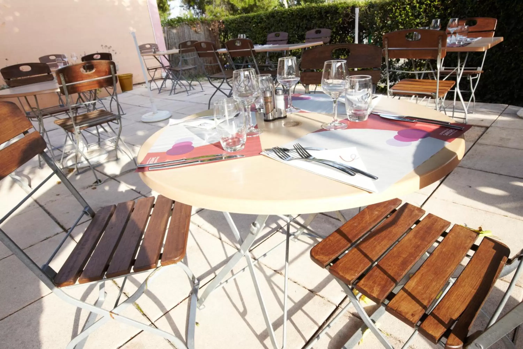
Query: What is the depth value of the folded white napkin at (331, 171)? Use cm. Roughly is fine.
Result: The folded white napkin at (331, 171) sits about 64 cm away.
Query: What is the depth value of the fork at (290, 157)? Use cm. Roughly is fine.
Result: The fork at (290, 157) sits about 70 cm away.
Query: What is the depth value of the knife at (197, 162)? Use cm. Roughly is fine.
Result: The knife at (197, 162) sits about 73 cm away.
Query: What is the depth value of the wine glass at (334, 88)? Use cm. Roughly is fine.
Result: The wine glass at (334, 88) sits about 87 cm away.
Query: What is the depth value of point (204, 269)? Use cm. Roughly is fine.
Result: Point (204, 269) sits about 124 cm away.
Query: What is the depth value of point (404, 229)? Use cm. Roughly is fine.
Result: Point (404, 229) sits about 83 cm away.
